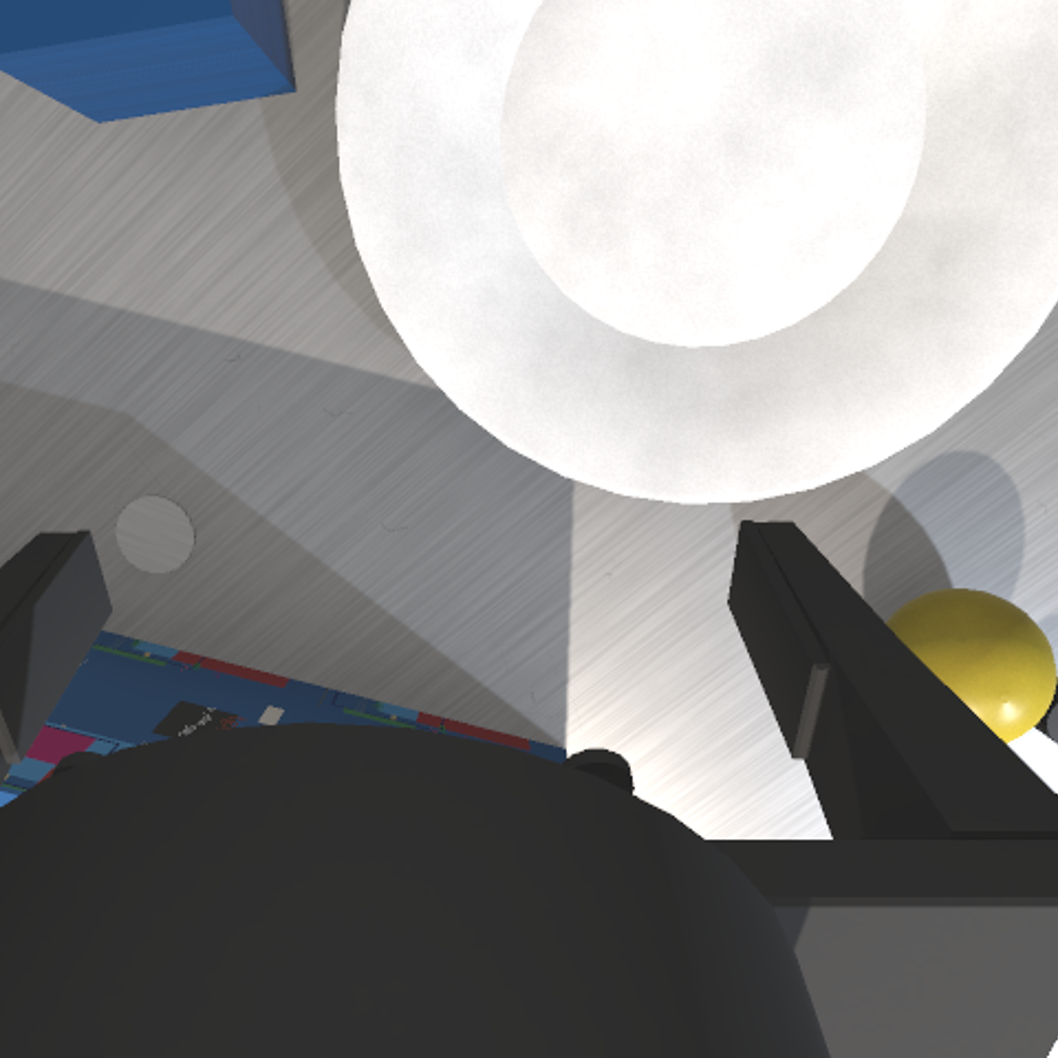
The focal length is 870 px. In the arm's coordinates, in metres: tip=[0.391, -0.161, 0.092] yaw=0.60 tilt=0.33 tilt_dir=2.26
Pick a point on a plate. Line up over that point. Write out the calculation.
Plate: pixel (724, 217)
Spot straight below the gripper: (466, 445)
Error right in the image: about 0.074 m
Error up in the image: about 0.064 m
Image right, in the arm's axes = (cos(yaw), sin(yaw)) = (cos(0.60), sin(0.60)) = (0.825, 0.565)
Image up, in the arm's axes = (-sin(yaw), cos(yaw)) = (-0.565, 0.825)
Move = error right * image right + error up * image up = 0.074 * (0.825, 0.565) + 0.064 * (-0.565, 0.825) = (0.025, 0.095) m
Goal = tip + move = (0.391, -0.161) + (0.025, 0.095) = (0.416, -0.066) m
Length of the move = sqrt(0.025^2 + 0.095^2) = 0.098 m
Lined up to begin with (within 0.02 m)? 0.098 >= 0.02, so no
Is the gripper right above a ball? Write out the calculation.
Ball: pixel (981, 655)
Spot straight below the gripper: (466, 445)
Error right in the image: about 0.137 m
Error up in the image: about -0.054 m
Image right, in the arm's axes = (cos(yaw), sin(yaw)) = (cos(0.60), sin(0.60)) = (0.825, 0.565)
Image up, in the arm's axes = (-sin(yaw), cos(yaw)) = (-0.565, 0.825)
Move = error right * image right + error up * image up = 0.137 * (0.825, 0.565) + (-0.054) * (-0.565, 0.825) = (0.144, 0.033) m
Goal = tip + move = (0.391, -0.161) + (0.144, 0.033) = (0.535, -0.128) m
Length of the move = sqrt(0.144^2 + 0.033^2) = 0.148 m
Lined up (within 0.02 m)? 0.148 >= 0.02, so no
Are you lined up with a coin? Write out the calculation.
Coin: pixel (155, 534)
Spot straight below the gripper: (466, 445)
Error right in the image: about -0.100 m
Error up in the image: about -0.027 m
Image right, in the arm's axes = (cos(yaw), sin(yaw)) = (cos(0.60), sin(0.60)) = (0.825, 0.565)
Image up, in the arm's axes = (-sin(yaw), cos(yaw)) = (-0.565, 0.825)
Move = error right * image right + error up * image up = -0.100 * (0.825, 0.565) + (-0.027) * (-0.565, 0.825) = (-0.067, -0.079) m
Goal = tip + move = (0.391, -0.161) + (-0.067, -0.079) = (0.324, -0.240) m
Length of the move = sqrt((-0.067)^2 + (-0.079)^2) = 0.104 m
Lined up (within 0.02 m)? 0.104 >= 0.02, so no
